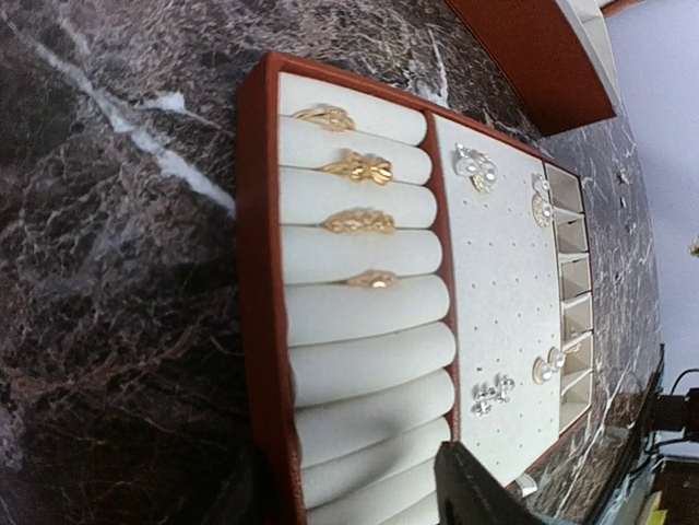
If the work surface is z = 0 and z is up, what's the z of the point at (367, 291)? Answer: It's 2.3 cm up.
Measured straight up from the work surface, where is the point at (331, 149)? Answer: It's 2.2 cm up.
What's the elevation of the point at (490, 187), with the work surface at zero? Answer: Its height is 2.3 cm.
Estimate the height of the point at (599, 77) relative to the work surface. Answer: It's 5.8 cm up.
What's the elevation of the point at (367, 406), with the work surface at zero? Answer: It's 2.4 cm up.
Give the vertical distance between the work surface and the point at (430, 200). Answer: Its height is 2.3 cm.
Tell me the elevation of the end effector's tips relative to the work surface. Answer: The drop is 1.9 cm.
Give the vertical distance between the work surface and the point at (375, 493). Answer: It's 2.3 cm up.
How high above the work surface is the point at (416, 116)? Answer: Its height is 2.3 cm.
